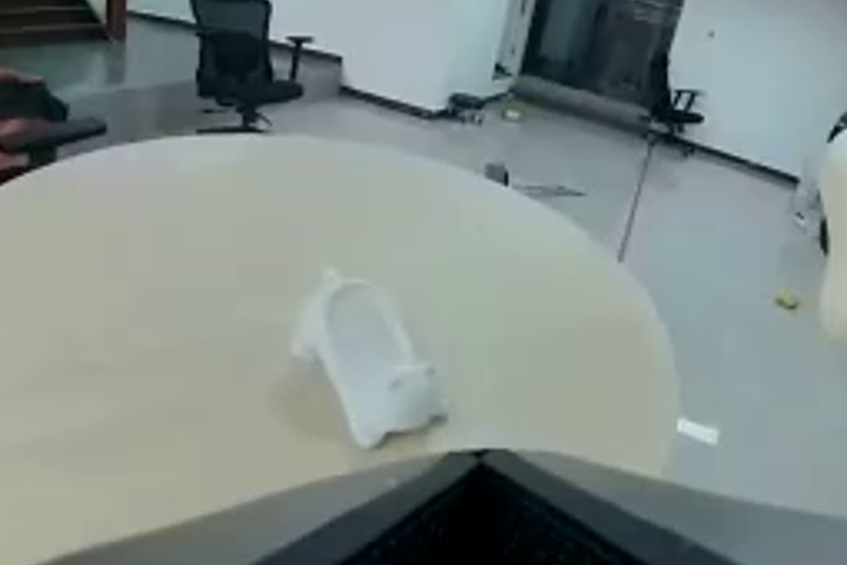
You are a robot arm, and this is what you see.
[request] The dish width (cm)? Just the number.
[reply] 7.6
